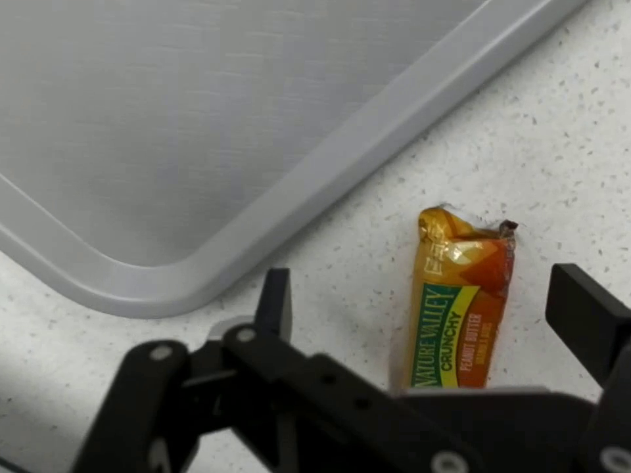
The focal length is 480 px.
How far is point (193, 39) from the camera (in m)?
0.188
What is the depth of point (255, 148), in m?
0.208
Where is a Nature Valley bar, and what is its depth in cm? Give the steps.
Pixel: (456, 315)
Edge pixels: (411, 295), (505, 306)
Span in pixels = √((505 - 411)² + (306 - 295)²) = 95 px
Physical span ≈ 4.2 cm
Depth = focal length × physical span / span in pixels = 480 × 4.2 / 95 = 21.2 cm
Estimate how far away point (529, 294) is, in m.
0.244
